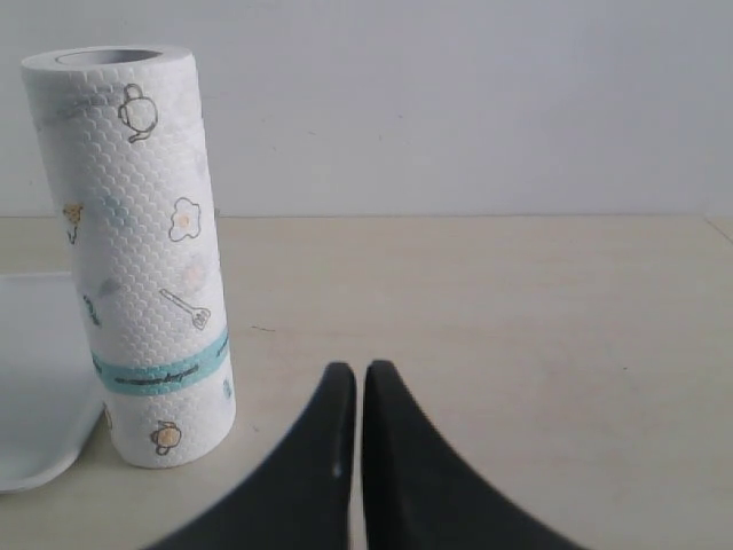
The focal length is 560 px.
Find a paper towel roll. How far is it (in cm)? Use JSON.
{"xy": [116, 111], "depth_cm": 26.7}
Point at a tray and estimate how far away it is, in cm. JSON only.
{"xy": [49, 384], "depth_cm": 43.7}
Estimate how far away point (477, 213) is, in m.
0.707
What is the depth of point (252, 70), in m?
0.629
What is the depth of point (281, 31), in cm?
60.8
